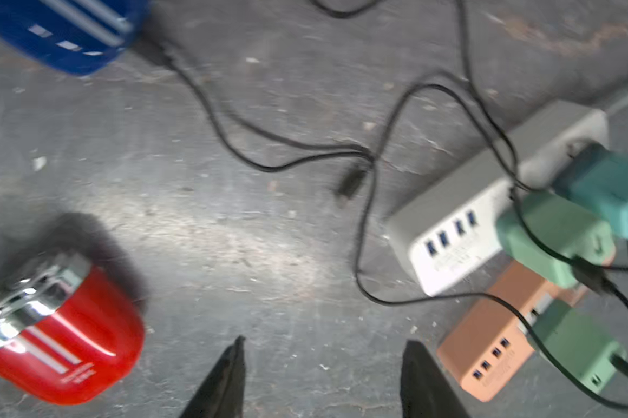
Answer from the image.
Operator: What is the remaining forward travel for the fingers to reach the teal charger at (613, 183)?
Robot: Around 12.4 centimeters.
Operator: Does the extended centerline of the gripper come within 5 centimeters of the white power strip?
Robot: No.
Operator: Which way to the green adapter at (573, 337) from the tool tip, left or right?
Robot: Right.
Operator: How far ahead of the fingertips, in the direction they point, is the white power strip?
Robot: Around 11.7 centimeters.
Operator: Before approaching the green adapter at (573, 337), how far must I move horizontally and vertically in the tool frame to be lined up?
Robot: Right by 18.3 centimeters, down by 13.6 centimeters.
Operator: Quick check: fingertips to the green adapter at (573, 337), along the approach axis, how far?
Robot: Around 11.9 centimeters.
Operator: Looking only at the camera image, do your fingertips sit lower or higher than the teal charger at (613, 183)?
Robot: Lower.
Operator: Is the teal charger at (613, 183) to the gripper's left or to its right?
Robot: Right.
